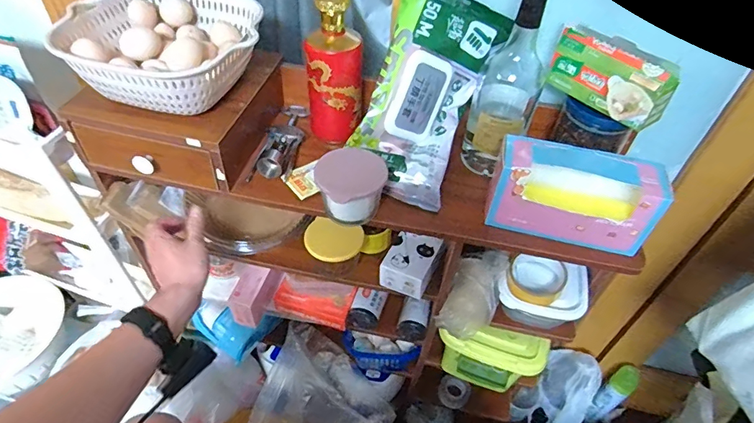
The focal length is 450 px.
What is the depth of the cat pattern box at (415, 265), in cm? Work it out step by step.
Edges: (422, 235), (399, 293)
Real span ≈ 10.1 cm
Span in pixels = √((422 - 399)² + (293 - 235)²) = 62 px
Depth = focal length × real span / span in pixels = 450 × 10.1 / 62 = 73.3 cm
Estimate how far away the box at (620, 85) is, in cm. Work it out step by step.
Edges: (555, 46), (669, 103)
Real span ≈ 16.2 cm
Span in pixels = √((669 - 555)² + (103 - 46)²) = 127 px
Depth = focal length × real span / span in pixels = 450 × 16.2 / 127 = 57.4 cm
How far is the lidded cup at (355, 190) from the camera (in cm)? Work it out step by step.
Edges: (350, 147), (350, 224)
Real span ≈ 10.2 cm
Span in pixels = 224 - 147 = 77 px
Depth = focal length × real span / span in pixels = 450 × 10.2 / 77 = 59.6 cm
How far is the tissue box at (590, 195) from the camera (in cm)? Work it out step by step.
Edges: (491, 177), (663, 214)
Real span ≈ 22.4 cm
Span in pixels = √((663 - 491)² + (214 - 177)²) = 176 px
Depth = focal length × real span / span in pixels = 450 × 22.4 / 176 = 57.3 cm
